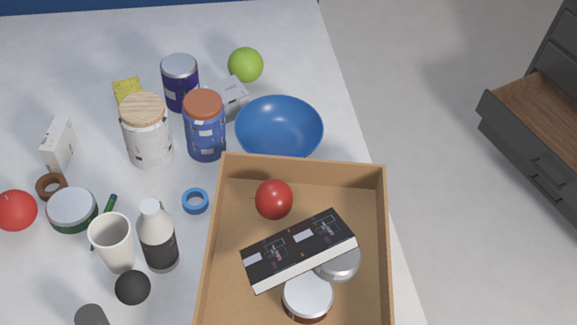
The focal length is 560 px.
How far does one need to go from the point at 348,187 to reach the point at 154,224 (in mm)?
394

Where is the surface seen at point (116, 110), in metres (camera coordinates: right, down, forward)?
(-0.360, -0.108, 1.162)

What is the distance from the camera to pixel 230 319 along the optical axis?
896mm

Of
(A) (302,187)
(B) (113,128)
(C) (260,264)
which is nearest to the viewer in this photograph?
(C) (260,264)

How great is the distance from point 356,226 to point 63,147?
1.847ft

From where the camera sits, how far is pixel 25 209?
94.0 cm

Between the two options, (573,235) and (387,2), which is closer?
(573,235)

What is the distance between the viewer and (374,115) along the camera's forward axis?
215.2 centimetres

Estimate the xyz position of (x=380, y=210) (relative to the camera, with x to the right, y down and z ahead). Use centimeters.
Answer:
(16.5, 8.6, 99.3)

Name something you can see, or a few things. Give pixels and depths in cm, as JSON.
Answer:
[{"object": "bottle", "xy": [157, 237], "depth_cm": 85.1}, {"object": "jar", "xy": [204, 125], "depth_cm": 99.7}, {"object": "bowl", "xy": [279, 126], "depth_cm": 115.4}]

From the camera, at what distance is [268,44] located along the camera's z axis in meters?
1.316

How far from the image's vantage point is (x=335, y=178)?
3.446 ft

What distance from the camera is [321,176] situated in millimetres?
1047

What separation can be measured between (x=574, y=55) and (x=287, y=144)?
3.483 feet

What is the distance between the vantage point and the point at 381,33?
2462 millimetres

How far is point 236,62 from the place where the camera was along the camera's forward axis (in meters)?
1.181

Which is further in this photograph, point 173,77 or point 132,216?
point 173,77

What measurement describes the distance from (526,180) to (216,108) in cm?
141.3
